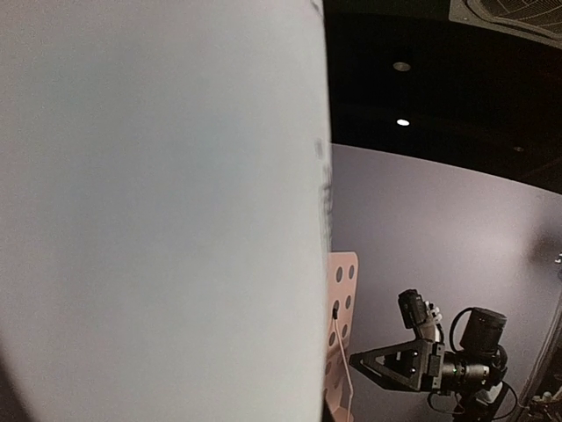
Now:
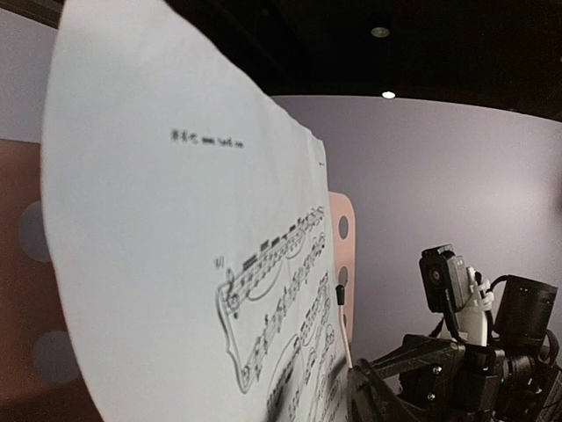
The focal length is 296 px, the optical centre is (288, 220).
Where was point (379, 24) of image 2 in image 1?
[401, 59]
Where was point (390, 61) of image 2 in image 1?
[408, 91]
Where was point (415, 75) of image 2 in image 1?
[431, 106]
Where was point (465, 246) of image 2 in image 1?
[452, 283]
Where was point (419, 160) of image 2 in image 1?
[421, 211]
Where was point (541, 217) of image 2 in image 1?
[516, 265]
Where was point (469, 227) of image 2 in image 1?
[455, 268]
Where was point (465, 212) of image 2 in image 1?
[453, 256]
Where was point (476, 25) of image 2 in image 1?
[492, 68]
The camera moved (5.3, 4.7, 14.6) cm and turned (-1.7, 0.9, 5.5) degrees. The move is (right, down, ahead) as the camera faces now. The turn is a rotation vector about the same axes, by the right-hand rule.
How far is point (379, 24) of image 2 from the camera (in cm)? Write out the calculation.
In image 1: (401, 59)
Lens distortion: too large to triangulate
Depth by eye ≈ 172.2 cm
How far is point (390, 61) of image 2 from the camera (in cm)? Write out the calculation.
In image 1: (408, 91)
Lens distortion: too large to triangulate
Depth by eye ≈ 231.5 cm
